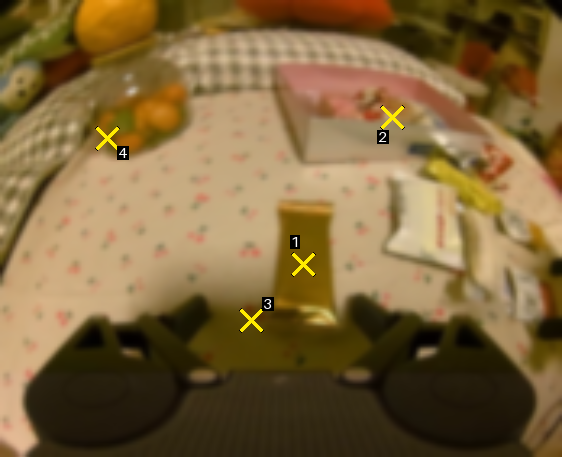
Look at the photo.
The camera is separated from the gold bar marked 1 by 6.4 inches.
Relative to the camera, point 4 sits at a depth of 9.3 inches.
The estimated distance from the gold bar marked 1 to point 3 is 1.9 inches.
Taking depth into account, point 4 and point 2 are 13.7 inches apart.
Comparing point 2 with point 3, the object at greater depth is point 2.
